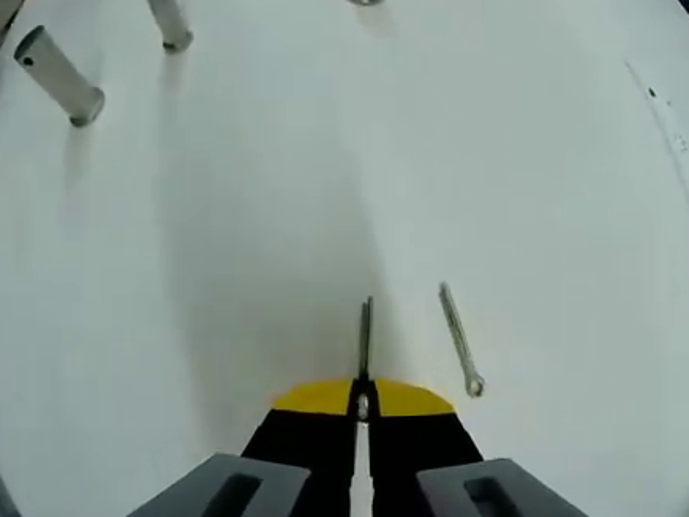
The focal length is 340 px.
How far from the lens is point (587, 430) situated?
0.435 feet

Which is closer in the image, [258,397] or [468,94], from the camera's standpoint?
[258,397]

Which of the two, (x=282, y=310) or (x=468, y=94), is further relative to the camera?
(x=468, y=94)

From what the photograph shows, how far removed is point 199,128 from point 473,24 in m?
0.17

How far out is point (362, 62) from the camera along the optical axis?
0.15 meters

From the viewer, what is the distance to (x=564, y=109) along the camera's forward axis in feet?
0.52

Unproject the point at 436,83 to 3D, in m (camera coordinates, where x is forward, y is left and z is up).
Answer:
(0.151, -0.047, 0.090)

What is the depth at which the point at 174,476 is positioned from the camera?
11.5cm

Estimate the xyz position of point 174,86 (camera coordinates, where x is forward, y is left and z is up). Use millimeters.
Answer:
(140, 88, 86)

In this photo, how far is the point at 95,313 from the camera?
4.80 inches

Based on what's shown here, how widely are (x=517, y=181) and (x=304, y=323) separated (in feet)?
0.40

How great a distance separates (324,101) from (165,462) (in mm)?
183

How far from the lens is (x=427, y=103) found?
0.488ft

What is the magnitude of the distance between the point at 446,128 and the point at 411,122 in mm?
18

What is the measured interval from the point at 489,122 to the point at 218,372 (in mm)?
172

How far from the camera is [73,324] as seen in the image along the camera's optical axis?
0.12m

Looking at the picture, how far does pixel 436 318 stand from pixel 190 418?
113 mm

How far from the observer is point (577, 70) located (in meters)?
0.17

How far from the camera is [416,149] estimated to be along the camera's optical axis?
145 mm

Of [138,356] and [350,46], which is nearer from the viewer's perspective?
[138,356]

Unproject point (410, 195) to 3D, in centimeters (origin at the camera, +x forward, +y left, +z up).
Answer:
(14.1, -2.8, 2.7)
